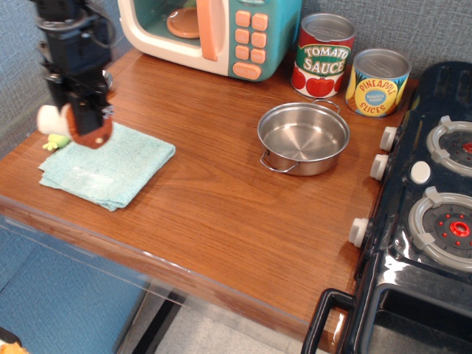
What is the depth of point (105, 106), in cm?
39.3
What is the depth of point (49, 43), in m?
0.386
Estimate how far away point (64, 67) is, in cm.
38.9
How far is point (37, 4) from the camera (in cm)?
35.4
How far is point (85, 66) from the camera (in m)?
0.399
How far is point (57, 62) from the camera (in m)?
0.395
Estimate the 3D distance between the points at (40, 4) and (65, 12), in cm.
1.9
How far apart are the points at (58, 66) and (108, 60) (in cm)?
4.3
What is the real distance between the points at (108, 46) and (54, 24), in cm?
5.3
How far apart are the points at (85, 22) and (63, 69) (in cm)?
4.7
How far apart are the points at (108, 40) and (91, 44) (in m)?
0.017
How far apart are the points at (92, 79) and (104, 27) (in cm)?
4.6
